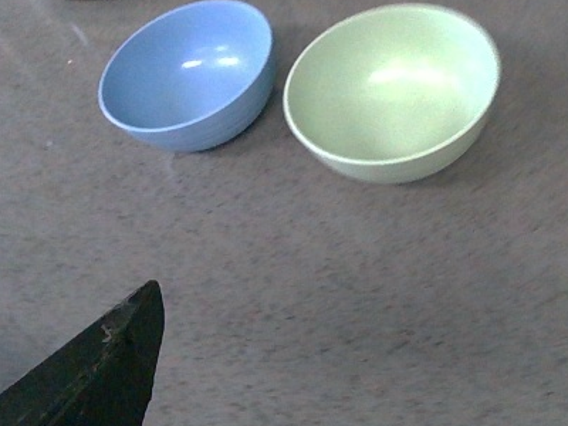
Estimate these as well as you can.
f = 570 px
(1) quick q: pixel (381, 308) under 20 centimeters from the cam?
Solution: no
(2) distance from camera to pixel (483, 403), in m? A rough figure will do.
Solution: 0.28 meters
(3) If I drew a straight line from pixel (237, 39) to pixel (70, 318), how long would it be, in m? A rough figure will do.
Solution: 0.23 meters
